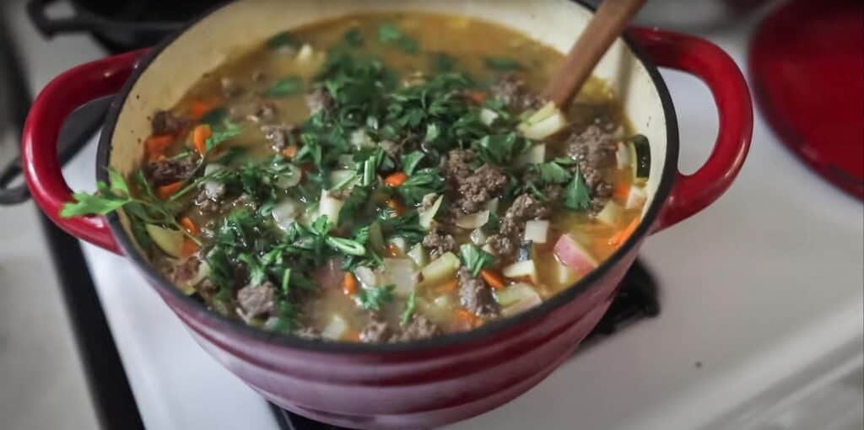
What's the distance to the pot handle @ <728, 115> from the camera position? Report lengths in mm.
620 millimetres
